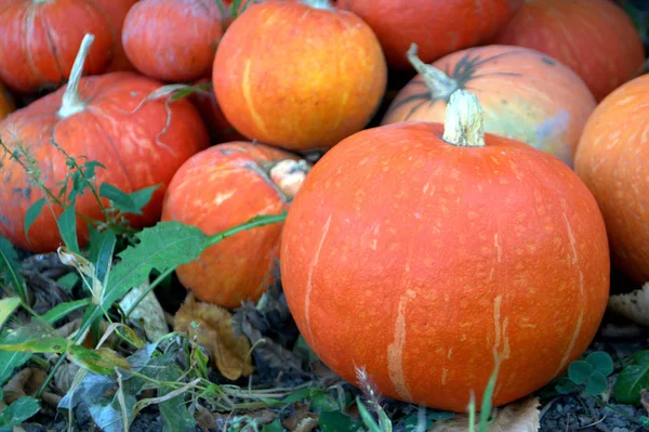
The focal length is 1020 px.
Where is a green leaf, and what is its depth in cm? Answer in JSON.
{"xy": [154, 257], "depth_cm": 79.2}
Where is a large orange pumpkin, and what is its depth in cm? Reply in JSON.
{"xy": [446, 262], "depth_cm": 69.8}
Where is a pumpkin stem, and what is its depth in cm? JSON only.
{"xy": [74, 80], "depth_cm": 98.5}
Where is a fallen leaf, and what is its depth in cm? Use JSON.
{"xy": [215, 336], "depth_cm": 84.7}
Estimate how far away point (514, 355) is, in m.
0.714
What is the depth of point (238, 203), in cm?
90.6
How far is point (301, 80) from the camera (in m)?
0.917
